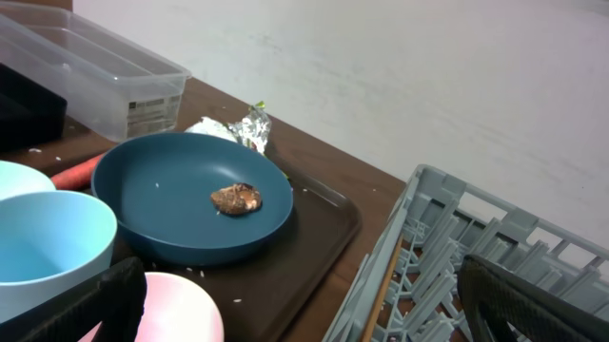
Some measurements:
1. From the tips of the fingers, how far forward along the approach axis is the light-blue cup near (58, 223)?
11 centimetres
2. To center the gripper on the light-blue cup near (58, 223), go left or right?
left
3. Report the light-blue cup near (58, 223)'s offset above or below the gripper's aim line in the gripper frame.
down: 5 centimetres
